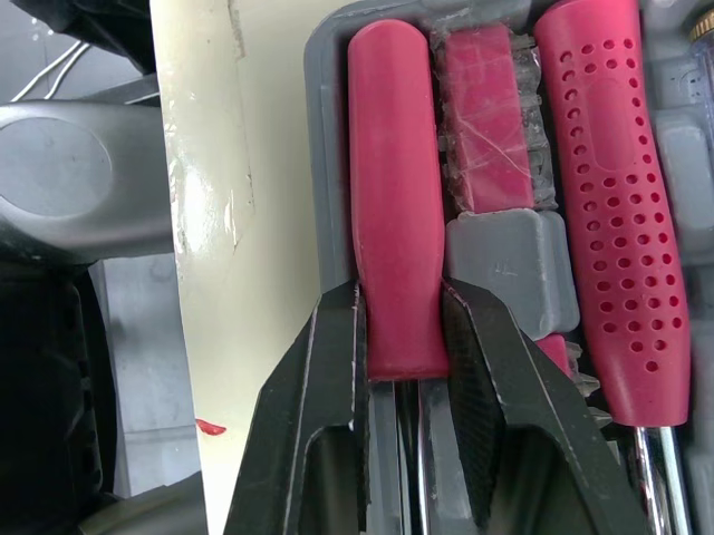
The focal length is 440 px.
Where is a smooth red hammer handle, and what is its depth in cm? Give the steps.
Position in the image: (392, 190)
Opposite edges: (352, 201), (441, 198)
Apparent span = √((441 − 352)² + (201 − 198)²) = 89 px
Physical span ≈ 2.0 cm
Distance = focal length × physical span / apparent span = 440 × 2.0 / 89 = 9.9 cm
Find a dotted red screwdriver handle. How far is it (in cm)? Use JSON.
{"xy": [608, 224], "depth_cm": 9.6}
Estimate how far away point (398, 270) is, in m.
0.089
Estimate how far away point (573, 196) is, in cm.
10.0
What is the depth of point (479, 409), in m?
0.065
